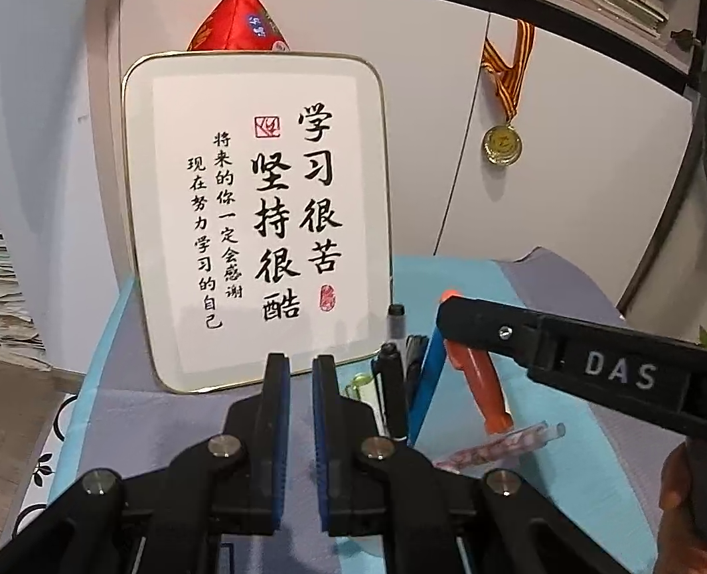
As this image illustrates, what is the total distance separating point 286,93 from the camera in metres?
0.26

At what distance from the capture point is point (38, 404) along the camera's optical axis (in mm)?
709

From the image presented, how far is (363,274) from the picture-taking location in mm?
315

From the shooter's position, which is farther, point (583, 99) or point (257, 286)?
point (583, 99)

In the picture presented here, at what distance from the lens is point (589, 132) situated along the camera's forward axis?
1.903 feet

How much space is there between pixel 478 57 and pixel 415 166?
0.20 meters

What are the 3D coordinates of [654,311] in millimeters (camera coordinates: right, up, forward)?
(757, -72, 810)

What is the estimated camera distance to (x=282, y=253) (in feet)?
0.92

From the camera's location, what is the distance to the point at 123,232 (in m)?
0.57

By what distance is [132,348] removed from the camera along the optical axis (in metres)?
0.29

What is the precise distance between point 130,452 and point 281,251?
0.577 ft

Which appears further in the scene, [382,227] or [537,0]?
[537,0]

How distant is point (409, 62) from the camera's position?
19.49 inches

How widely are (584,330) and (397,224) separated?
576 millimetres

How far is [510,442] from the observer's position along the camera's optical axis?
0.531 ft

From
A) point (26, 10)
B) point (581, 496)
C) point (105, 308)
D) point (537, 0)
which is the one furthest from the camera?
point (105, 308)

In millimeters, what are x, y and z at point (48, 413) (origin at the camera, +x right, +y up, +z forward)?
(-679, -305, 702)

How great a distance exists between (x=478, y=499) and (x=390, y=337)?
12.0 cm

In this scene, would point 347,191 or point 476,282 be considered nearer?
point 347,191

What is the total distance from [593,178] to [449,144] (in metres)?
0.30

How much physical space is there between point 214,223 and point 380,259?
0.13m

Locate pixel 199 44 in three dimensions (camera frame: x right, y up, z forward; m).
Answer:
(-0.165, 0.269, 0.369)

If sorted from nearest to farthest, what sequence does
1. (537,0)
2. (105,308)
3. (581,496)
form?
(581,496) < (537,0) < (105,308)
